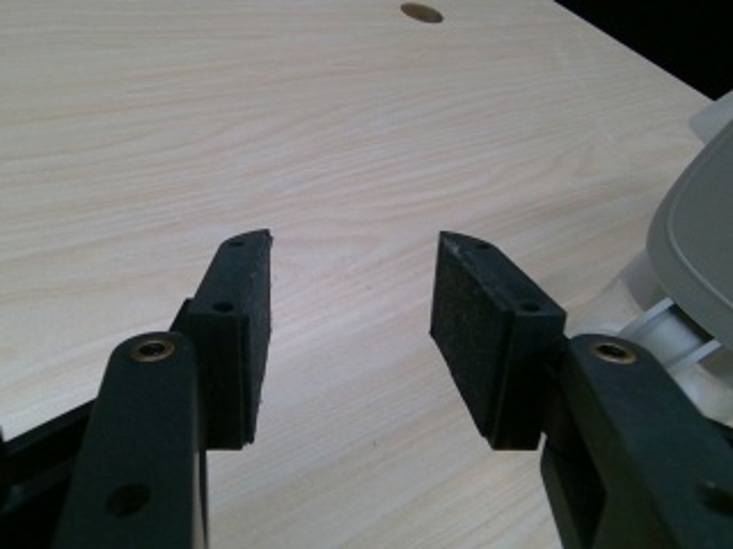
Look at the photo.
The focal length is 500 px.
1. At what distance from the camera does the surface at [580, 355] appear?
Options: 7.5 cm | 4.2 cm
7.5 cm
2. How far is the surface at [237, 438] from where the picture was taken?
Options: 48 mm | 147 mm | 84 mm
84 mm
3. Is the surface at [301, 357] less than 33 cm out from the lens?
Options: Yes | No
Yes
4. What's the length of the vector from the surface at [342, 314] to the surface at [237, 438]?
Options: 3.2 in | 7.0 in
7.0 in
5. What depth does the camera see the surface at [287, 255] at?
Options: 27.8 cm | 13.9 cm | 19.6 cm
27.8 cm
